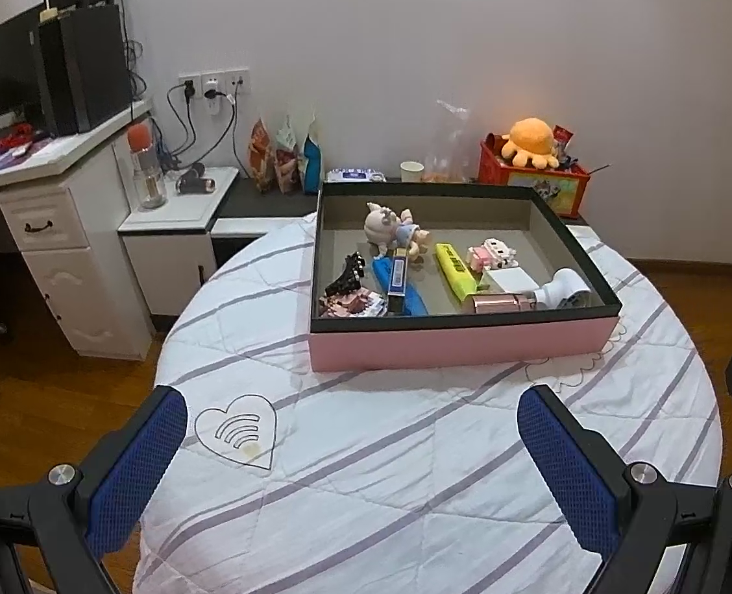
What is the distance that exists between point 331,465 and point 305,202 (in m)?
1.030

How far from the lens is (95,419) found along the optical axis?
100.2 centimetres

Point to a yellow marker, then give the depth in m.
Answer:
[455, 270], 0.415 m

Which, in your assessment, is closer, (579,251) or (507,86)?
(579,251)

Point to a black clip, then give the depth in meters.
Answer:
(350, 275), 0.375 meters

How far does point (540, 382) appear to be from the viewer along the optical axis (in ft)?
1.068

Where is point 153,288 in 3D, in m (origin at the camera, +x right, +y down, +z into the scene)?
(-0.689, -0.021, 1.172)

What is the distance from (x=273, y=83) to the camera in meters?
1.128

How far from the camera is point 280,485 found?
25.1 centimetres

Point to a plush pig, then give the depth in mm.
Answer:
(390, 229), 429 mm

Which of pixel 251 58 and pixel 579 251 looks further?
pixel 251 58

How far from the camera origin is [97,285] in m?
0.966

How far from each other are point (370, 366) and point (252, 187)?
1.092 m

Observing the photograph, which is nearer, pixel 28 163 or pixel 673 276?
pixel 28 163

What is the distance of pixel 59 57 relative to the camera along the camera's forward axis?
694mm

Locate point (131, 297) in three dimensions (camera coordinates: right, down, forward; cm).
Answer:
(-74.4, 1.0, 111.8)

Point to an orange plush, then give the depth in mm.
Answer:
(536, 164), 1078 mm

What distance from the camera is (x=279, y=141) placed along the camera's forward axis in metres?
1.156

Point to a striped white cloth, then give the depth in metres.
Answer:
[398,469], 0.265 metres

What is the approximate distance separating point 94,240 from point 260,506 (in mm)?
986

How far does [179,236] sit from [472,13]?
3.674ft

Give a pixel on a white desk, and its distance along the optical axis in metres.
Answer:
(34, 183), 0.731 metres

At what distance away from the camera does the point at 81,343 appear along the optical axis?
3.687ft
